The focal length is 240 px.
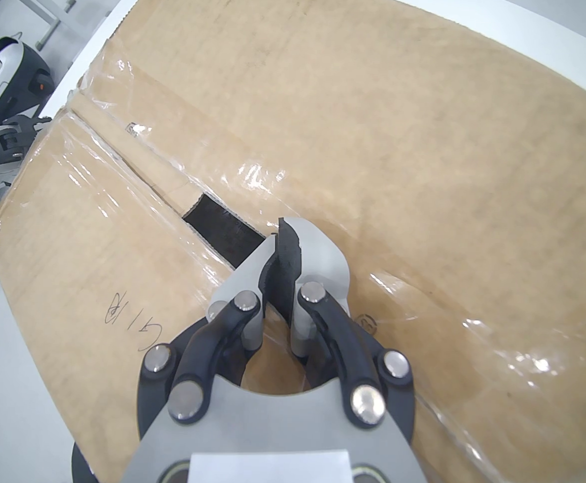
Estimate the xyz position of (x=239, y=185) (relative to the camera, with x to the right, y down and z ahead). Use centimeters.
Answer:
(-3.9, -4.0, 16.9)

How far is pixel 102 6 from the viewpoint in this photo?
1400 mm

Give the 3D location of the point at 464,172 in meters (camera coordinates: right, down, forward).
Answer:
(0.109, -0.044, 0.151)

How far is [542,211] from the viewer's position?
0.138m

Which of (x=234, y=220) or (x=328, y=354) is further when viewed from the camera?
(x=234, y=220)

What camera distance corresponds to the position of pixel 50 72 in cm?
141.9

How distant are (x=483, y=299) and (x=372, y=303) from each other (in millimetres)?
64

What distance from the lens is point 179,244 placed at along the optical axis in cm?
16.7

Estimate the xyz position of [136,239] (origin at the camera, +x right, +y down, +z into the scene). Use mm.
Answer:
(-118, -2, 175)

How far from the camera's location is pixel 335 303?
0.084 m

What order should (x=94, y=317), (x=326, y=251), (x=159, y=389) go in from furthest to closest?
(x=94, y=317) → (x=326, y=251) → (x=159, y=389)

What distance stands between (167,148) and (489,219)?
244 mm

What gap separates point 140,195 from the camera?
18.3cm

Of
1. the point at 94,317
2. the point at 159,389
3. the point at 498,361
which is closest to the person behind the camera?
the point at 159,389

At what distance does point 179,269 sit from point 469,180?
7.82 inches

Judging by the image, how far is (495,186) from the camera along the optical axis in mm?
146

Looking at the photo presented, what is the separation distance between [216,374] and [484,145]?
0.642ft

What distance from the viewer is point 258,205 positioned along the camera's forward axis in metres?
0.162

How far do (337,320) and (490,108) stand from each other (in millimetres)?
180

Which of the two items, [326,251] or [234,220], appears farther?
[234,220]

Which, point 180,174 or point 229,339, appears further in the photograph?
point 180,174

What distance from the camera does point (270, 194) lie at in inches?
6.55

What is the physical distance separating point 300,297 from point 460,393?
0.408ft
